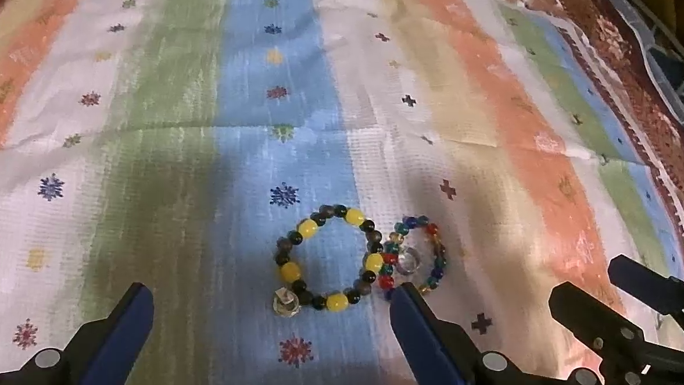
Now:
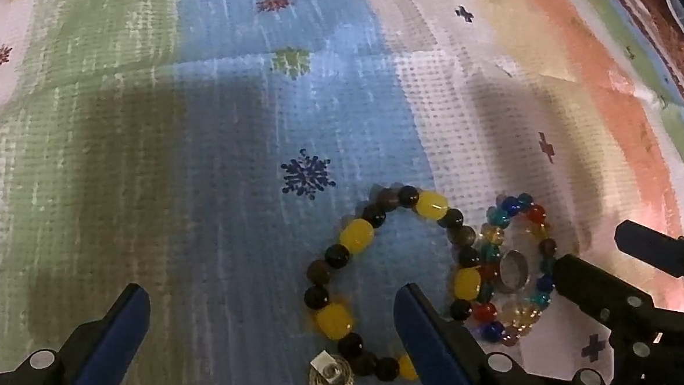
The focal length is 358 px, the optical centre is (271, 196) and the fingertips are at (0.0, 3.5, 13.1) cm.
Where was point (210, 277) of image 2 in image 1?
[225, 243]
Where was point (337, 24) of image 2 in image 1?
[314, 110]
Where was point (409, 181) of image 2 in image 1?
[343, 203]
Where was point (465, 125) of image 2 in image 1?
[386, 174]
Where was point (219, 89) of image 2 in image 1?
[240, 144]
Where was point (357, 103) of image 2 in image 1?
[319, 158]
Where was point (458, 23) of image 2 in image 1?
[400, 108]
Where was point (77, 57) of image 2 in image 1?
[150, 112]
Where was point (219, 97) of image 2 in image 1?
[239, 149]
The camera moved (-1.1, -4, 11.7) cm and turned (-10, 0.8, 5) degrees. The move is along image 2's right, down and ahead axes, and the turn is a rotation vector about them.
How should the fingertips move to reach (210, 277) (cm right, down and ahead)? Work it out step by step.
In image 1: (225, 243)
Lens distortion: small
Corrected for the turn = (225, 243) rotated by (10, -0.8, -5) degrees = (222, 184)
Shift in y = 184 - 277 = -93 px
Pixels from centre = 184 - 196 = -12 px
Depth = (focal length · move down - pixels from centre · move ahead) / shift = (358 · (-4) - (-12) · 11.7) / (-93) = (-1432 - (-140.4)) / (-93) = -1291.6 / (-93) = 13.9 cm
Right of the camera = (x - centre x) · depth / focal length = (210 - 271) · 13.9 / 358 = -2.4 cm
Down from the camera = (y - centre y) · depth / focal length = (277 - 196) · 13.9 / 358 = 3.1 cm
From the fingertips = (right, down, depth) - fingertips = (-2.4, 3.1, 13.9) - (0.0, 3.5, 13.1) = (-2.4, -0.4, 0.8) cm
Between the fingers? maybe
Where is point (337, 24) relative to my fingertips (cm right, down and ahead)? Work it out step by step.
In image 1: (314, 110)
Lens distortion: too large to triangulate
Estimated depth ≈ 18.3 cm
Right of the camera ≈ 3.7 cm
Down from the camera ≈ -9.7 cm
From the fingertips = (right, down, depth) - fingertips = (3.7, -9.7, 18.3) - (0.0, 3.5, 13.1) = (3.7, -13.2, 5.2) cm
Between the fingers? no
